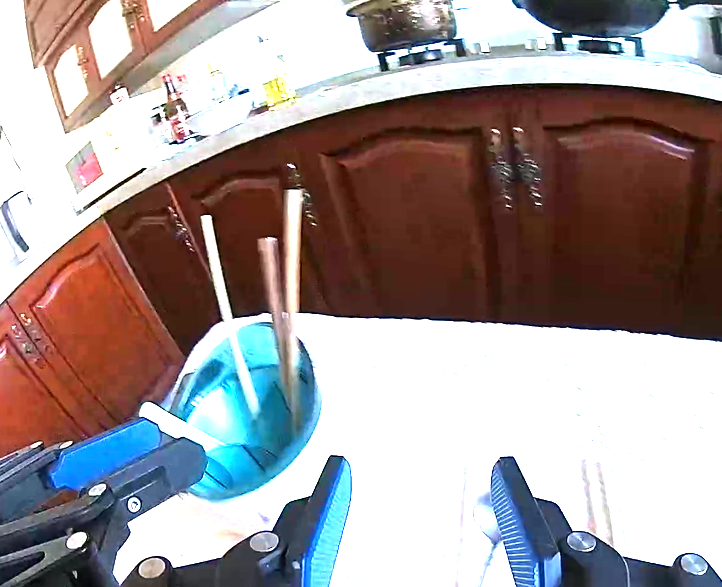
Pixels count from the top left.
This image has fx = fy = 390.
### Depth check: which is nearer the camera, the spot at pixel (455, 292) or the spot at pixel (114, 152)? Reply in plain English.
Of the spot at pixel (455, 292) and the spot at pixel (114, 152), the camera is closer to the spot at pixel (455, 292).

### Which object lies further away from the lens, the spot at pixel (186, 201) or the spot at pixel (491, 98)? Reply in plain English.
Between the spot at pixel (186, 201) and the spot at pixel (491, 98), the one lying at greater depth is the spot at pixel (186, 201).

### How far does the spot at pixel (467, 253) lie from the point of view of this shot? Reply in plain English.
The spot at pixel (467, 253) appears at a camera distance of 734 mm.

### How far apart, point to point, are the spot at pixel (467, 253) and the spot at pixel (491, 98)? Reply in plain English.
Going straight from the spot at pixel (467, 253) to the spot at pixel (491, 98) covers 306 mm.

